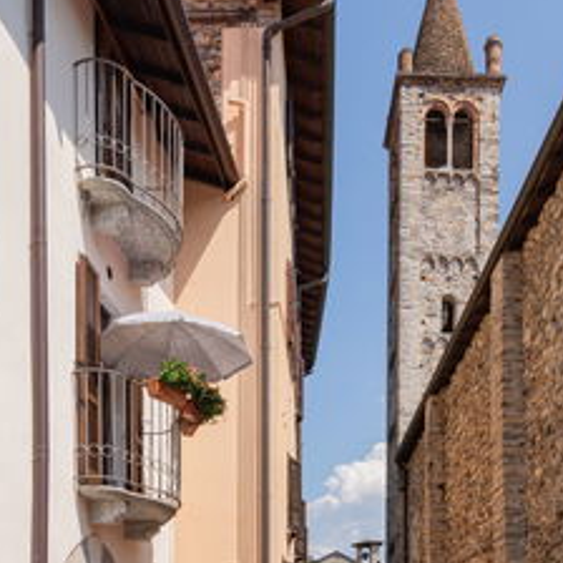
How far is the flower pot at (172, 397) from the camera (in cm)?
895.3
